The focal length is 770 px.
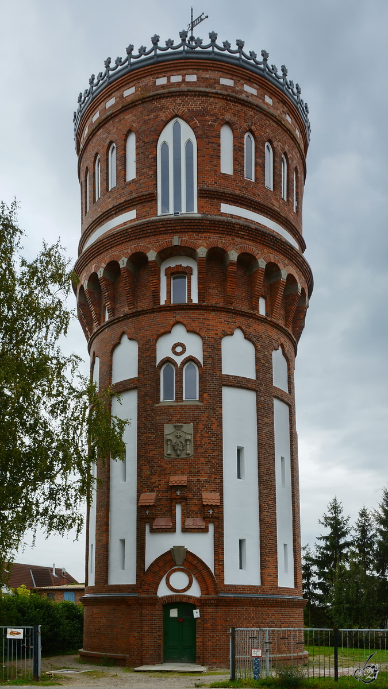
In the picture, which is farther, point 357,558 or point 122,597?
point 357,558

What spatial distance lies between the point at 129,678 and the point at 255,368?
10423 millimetres

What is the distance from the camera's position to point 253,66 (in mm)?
27656

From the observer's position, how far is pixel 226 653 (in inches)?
866

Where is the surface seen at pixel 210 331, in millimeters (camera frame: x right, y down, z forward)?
(543, -421, 25031)

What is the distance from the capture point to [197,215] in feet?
83.5

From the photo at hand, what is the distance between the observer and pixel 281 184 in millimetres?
28203

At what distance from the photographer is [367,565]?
163 feet

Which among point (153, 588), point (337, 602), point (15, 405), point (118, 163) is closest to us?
point (15, 405)

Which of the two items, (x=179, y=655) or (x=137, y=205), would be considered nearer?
(x=179, y=655)

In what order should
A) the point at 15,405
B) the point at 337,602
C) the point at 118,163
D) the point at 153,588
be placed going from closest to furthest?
the point at 15,405, the point at 153,588, the point at 118,163, the point at 337,602

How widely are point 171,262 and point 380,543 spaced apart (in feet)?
99.5

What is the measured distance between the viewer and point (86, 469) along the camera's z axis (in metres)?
20.2

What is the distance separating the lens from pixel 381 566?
49.4 meters

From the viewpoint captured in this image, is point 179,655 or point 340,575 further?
point 340,575

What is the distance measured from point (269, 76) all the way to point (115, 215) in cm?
768

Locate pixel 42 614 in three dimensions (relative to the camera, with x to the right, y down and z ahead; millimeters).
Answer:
(-5427, 9688, 27609)

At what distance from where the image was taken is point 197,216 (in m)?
25.4

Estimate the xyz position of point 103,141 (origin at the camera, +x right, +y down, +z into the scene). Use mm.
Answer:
(-3355, -7505, 28406)

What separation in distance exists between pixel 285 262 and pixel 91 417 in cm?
989

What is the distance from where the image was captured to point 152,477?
78.4 feet

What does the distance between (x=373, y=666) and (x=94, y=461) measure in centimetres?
876

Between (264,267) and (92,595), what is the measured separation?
12141 millimetres
